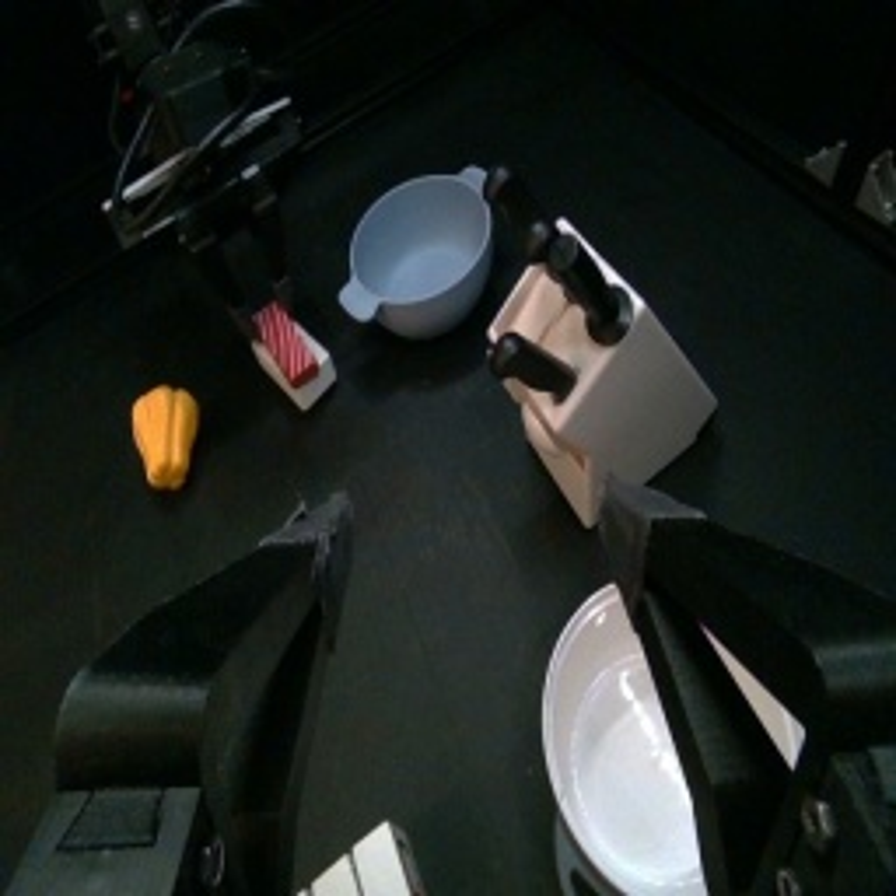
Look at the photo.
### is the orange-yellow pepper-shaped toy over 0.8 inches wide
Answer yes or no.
Yes

